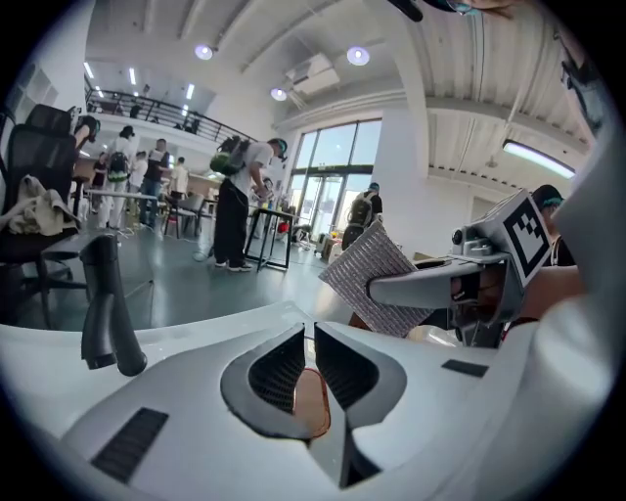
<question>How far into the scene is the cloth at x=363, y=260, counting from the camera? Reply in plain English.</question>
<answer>I'd say 0.15 m.</answer>
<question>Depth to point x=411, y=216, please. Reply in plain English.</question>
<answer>Roughly 2.72 m.</answer>
